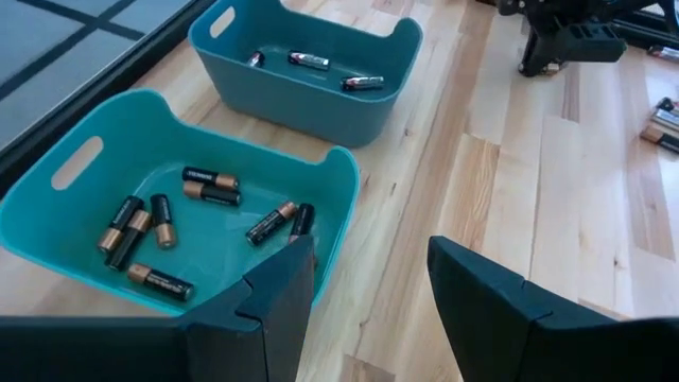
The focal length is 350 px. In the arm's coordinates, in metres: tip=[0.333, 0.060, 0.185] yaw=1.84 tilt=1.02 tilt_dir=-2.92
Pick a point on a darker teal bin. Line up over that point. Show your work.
Darker teal bin: pixel (398, 48)
Spot straight below the gripper: (339, 372)
Offset right in the image ≈ 0.059 m
Offset up in the image ≈ 0.306 m
Image right, in the arm's axes = (cos(yaw), sin(yaw)) = (cos(1.84), sin(1.84)) = (-0.266, 0.964)
Image up, in the arm's axes = (-sin(yaw), cos(yaw)) = (-0.964, -0.266)
Move = offset right × image right + offset up × image up = 0.059 × (-0.266, 0.964) + 0.306 × (-0.964, -0.266) = (-0.311, -0.025) m
Goal = tip + move = (0.333, 0.060) + (-0.311, -0.025) = (0.022, 0.035) m
Length of the move = √((-0.311)² + (-0.025)²) = 0.312 m
Already lined up (within 0.02 m)? 0.312 ≥ 0.02, so no
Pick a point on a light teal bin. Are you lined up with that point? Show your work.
Light teal bin: pixel (64, 229)
Spot straight below the gripper: (339, 372)
Offset right in the image ≈ -0.204 m
Offset up in the image ≈ 0.080 m
Image right, in the arm's axes = (cos(yaw), sin(yaw)) = (cos(1.84), sin(1.84)) = (-0.266, 0.964)
Image up, in the arm's axes = (-sin(yaw), cos(yaw)) = (-0.964, -0.266)
Move = offset right × image right + offset up × image up = -0.204 × (-0.266, 0.964) + 0.080 × (-0.964, -0.266) = (-0.023, -0.218) m
Goal = tip + move = (0.333, 0.060) + (-0.023, -0.218) = (0.310, -0.158) m
Length of the move = √((-0.023)² + (-0.218)²) = 0.219 m
Lined up (within 0.02 m)? 0.219 ≥ 0.02, so no
